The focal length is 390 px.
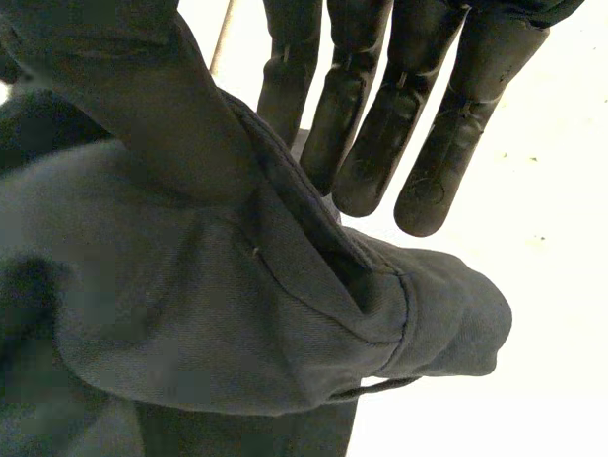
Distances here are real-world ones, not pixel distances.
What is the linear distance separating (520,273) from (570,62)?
0.304 metres

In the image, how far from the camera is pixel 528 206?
57.6 centimetres

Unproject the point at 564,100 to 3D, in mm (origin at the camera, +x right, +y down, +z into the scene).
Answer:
(358, -176, 531)

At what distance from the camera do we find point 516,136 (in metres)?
0.571

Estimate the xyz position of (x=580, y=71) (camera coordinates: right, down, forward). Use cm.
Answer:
(37.0, -21.0, 51.5)

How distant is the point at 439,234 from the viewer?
639 mm

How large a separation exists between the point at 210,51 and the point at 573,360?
891mm

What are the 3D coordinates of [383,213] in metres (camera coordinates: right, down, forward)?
(0.124, -0.023, 0.607)

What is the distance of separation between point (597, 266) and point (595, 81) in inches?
9.83

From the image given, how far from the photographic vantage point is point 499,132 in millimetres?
584

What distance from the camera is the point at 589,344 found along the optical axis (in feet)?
1.724

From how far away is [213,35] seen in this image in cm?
86.9

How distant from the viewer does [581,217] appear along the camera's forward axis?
539 mm

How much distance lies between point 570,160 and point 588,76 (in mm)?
110

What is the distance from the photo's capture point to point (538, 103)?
54.9cm

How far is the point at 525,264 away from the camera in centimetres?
59.0

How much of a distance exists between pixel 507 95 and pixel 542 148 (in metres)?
0.093

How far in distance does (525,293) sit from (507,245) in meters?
0.076
